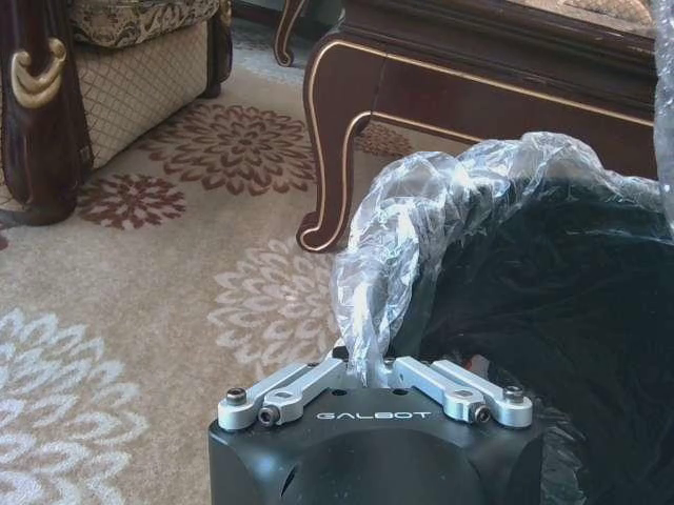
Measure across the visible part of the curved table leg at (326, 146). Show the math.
Real size ≈ 39.9 cm
Endpoints: (303, 248), (350, 45)
Size in the image = √((350 − 303)² + (248 − 45)²) = 208 px
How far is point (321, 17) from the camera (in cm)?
229.9
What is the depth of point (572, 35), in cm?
56.3
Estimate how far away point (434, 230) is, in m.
0.20
